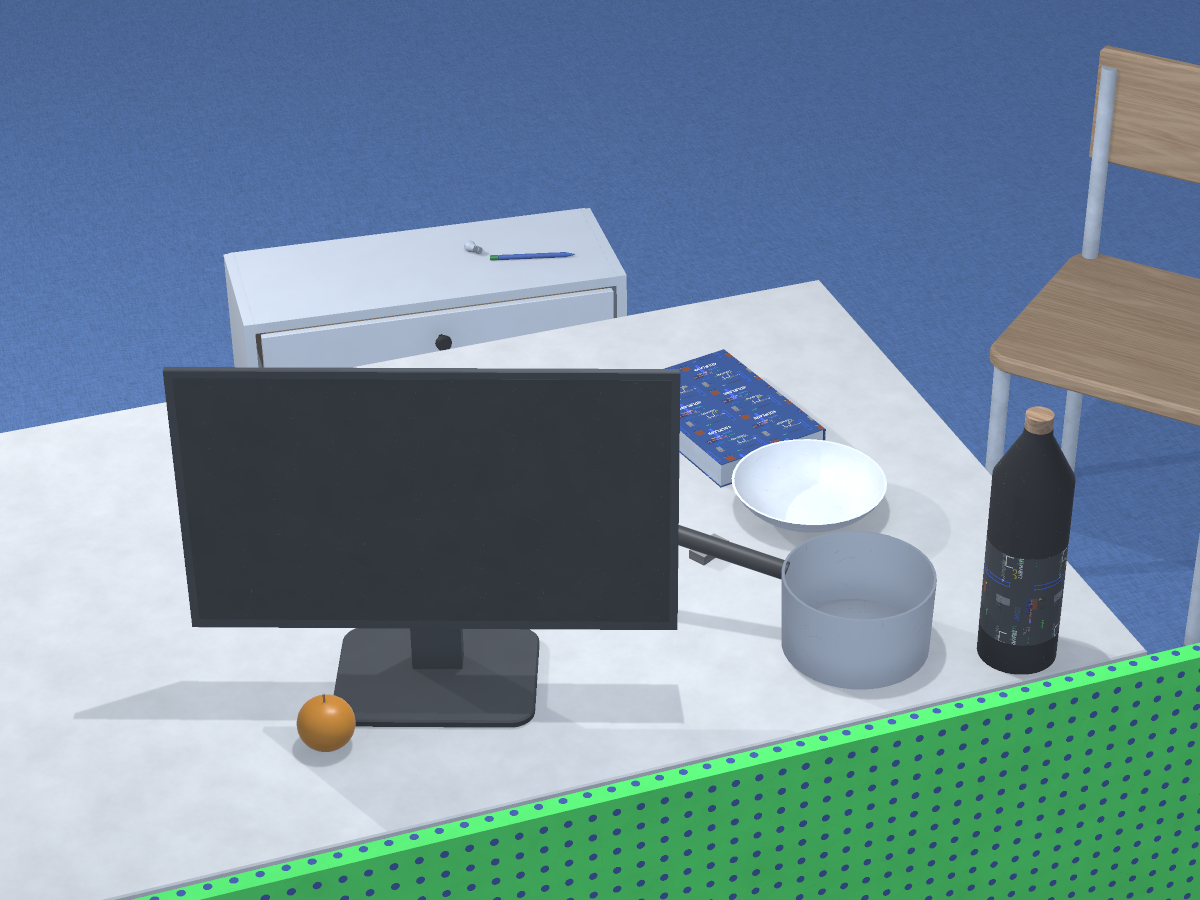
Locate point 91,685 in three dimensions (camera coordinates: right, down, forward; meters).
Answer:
(-0.558, 0.259, 2.854)

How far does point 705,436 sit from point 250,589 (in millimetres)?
675

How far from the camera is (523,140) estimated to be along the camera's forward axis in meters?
5.999

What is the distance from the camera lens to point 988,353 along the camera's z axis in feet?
17.003

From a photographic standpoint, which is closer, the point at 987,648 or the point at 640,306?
the point at 987,648

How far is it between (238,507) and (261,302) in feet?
5.116

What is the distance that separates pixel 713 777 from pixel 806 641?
1.789ft

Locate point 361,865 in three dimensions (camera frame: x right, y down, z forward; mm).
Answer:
(-204, 355, 2219)

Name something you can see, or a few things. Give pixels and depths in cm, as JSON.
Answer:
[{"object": "pot", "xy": [845, 591], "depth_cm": 296.6}, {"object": "book", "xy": [733, 415], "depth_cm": 324.7}]

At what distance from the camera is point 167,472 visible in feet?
10.529

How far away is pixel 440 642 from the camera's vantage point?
2838 millimetres

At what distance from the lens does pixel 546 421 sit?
2.668m

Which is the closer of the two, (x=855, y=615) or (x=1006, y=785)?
(x=1006, y=785)

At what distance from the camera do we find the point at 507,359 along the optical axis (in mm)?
3431

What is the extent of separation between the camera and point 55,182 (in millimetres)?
5839

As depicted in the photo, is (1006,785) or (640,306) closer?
(1006,785)

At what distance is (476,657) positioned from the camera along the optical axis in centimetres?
287.5

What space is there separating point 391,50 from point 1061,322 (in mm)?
2546
